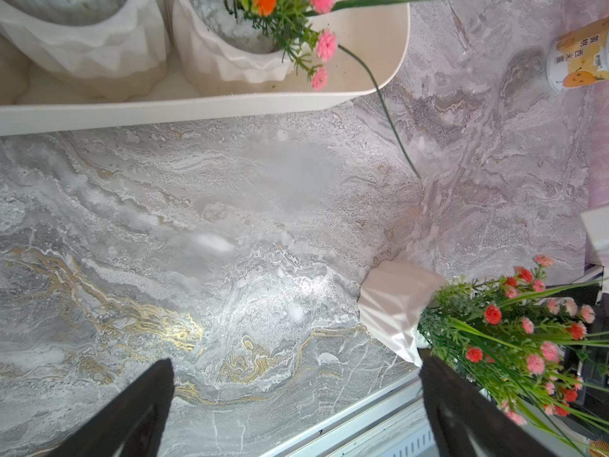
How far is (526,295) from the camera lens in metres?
0.196

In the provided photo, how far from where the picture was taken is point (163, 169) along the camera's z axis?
210 mm

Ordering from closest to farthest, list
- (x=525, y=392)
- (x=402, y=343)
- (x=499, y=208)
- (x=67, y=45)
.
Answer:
(x=67, y=45) → (x=525, y=392) → (x=402, y=343) → (x=499, y=208)

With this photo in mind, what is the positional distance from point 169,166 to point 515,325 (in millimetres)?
295

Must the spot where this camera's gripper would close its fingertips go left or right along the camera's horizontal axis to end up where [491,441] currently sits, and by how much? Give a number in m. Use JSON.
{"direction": "right", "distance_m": 0.049}

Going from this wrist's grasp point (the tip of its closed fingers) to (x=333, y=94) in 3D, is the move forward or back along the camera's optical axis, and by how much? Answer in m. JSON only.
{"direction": "forward", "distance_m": 0.080}

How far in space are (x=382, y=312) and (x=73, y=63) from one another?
29.5 centimetres

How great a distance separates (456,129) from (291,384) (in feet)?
1.158

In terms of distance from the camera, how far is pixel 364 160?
285mm

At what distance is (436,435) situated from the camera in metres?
0.089

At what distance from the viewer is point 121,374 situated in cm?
21.8

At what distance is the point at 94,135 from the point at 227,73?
118 millimetres

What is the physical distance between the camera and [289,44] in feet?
0.431

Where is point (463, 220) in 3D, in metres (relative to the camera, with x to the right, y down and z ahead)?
(0.218, -0.010, 0.359)

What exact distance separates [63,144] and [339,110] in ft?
0.772

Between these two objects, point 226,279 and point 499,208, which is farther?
point 499,208

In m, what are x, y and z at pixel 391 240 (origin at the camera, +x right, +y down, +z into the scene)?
(0.105, 0.014, 0.314)

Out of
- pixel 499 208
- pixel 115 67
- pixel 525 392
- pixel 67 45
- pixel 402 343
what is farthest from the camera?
pixel 499 208

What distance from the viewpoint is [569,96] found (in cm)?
41.7

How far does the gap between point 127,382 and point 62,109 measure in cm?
20.9

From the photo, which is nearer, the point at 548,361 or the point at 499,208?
the point at 548,361

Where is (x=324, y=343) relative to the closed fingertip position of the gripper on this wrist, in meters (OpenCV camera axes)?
(0.025, 0.074, 0.200)

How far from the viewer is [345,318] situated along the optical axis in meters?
0.303

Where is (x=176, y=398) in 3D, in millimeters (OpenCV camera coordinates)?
(-120, 149, 239)

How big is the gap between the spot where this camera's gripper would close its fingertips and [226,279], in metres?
0.164

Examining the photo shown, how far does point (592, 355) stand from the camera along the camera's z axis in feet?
0.641

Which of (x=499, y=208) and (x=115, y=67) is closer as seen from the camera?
(x=115, y=67)
